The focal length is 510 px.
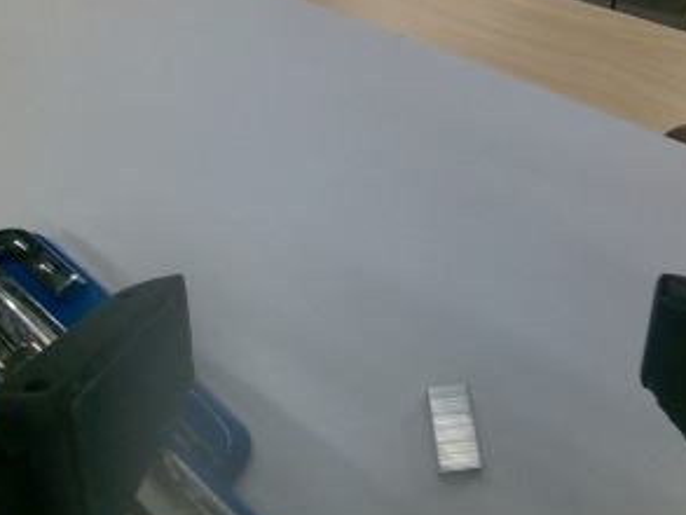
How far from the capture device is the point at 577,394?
14.9cm

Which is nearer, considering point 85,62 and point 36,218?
point 36,218

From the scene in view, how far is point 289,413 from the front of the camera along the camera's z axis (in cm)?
15.9

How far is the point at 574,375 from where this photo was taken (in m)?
0.15

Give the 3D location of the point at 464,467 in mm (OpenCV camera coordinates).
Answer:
(34, 58, 138)

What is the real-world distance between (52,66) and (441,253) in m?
0.23

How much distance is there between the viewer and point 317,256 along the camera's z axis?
18.8 centimetres

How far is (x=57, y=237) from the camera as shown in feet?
0.69

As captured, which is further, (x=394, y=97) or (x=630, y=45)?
(x=630, y=45)

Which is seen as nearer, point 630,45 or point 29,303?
point 29,303

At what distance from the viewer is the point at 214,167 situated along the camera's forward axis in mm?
219

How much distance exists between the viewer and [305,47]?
10.00 inches

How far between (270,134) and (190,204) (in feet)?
0.15

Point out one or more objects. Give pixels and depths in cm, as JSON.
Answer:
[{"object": "staple strip", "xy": [455, 427], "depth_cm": 14.3}]

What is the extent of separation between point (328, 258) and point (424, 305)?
4.0 centimetres

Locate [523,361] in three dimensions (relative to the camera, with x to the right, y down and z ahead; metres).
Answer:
(0.057, 0.033, 0.156)

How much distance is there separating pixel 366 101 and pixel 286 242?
79mm

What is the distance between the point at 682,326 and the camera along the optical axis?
0.08 meters
